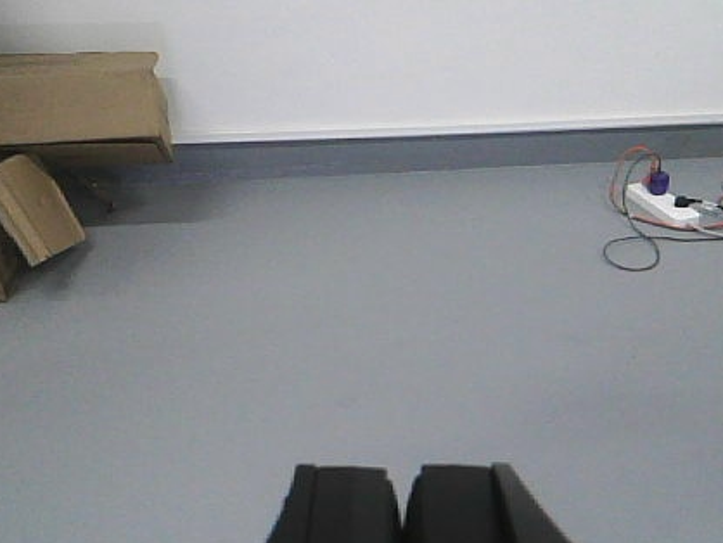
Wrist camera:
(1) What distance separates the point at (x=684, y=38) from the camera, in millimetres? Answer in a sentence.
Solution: From the viewpoint of this photo, the point at (x=684, y=38) is 2279 millimetres away.
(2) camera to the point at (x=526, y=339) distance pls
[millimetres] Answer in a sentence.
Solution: The estimated depth of the point at (x=526, y=339) from the camera is 1720 millimetres.
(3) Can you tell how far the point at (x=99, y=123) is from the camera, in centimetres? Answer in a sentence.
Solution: The estimated depth of the point at (x=99, y=123) from the camera is 193.3 centimetres.
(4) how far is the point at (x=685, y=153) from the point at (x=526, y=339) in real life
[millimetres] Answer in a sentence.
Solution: The point at (x=526, y=339) and the point at (x=685, y=153) sit about 1065 millimetres from each other.
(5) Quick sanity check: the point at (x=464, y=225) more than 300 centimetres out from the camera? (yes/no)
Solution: No.
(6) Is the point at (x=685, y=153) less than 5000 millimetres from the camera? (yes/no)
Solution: Yes.
